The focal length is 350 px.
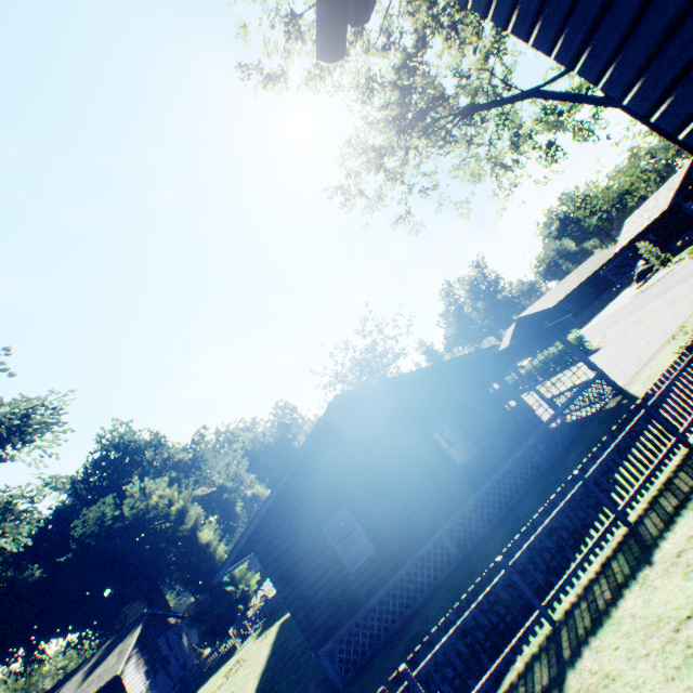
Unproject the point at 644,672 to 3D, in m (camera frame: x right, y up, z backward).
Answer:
(3.79, -4.15, -4.41)

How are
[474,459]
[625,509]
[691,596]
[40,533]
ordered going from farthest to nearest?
[40,533], [474,459], [625,509], [691,596]

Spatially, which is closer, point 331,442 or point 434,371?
point 331,442

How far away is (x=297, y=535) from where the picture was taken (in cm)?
1127

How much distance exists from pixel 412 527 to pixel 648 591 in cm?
705

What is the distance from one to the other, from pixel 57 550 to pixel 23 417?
19.8 m

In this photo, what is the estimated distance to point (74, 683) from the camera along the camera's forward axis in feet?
76.5

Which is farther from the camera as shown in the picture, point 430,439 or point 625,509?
point 430,439

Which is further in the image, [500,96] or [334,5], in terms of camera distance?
[500,96]

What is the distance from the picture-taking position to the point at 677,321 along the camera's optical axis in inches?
652

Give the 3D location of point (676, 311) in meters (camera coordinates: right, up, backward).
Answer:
(17.32, 1.85, -18.20)

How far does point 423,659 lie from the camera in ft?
19.4

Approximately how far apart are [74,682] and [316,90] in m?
39.4

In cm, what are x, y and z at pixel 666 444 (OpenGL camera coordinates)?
(715, -219, -774)

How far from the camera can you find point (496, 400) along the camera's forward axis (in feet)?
44.7

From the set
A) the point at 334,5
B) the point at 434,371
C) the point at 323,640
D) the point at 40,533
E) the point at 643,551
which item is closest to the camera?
the point at 334,5

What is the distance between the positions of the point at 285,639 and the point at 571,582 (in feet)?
61.9

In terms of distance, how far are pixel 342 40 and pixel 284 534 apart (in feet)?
40.0

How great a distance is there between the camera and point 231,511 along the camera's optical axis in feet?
158

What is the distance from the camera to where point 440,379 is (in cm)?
1384

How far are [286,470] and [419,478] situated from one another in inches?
184

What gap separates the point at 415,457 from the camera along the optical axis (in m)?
12.5

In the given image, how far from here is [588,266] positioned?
56188mm
